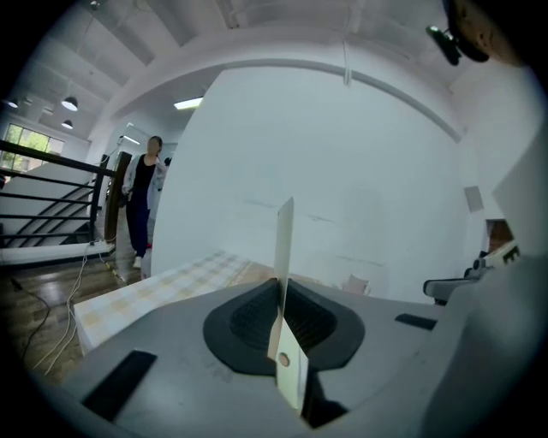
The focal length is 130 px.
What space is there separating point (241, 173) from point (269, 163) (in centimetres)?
15.4

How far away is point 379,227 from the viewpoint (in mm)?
542

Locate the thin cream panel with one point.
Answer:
(284, 249)

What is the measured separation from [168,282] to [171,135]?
4.540 metres

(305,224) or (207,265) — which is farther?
(305,224)

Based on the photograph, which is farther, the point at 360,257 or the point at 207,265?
the point at 360,257

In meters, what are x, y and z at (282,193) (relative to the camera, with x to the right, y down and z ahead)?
(0.035, -0.114, 0.608)

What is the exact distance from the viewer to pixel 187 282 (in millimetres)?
304

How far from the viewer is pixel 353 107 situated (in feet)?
1.876

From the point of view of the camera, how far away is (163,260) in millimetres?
691

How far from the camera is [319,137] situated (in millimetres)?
593

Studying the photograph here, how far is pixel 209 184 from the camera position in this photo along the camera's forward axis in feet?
2.173

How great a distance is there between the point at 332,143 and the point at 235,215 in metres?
0.627

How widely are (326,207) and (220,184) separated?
55.7cm

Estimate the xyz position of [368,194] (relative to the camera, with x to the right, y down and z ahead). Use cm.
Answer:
(46.1, -11.4, 55.5)

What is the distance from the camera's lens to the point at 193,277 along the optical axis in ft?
1.104

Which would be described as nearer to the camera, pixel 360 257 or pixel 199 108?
pixel 360 257

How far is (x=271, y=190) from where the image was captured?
0.616m
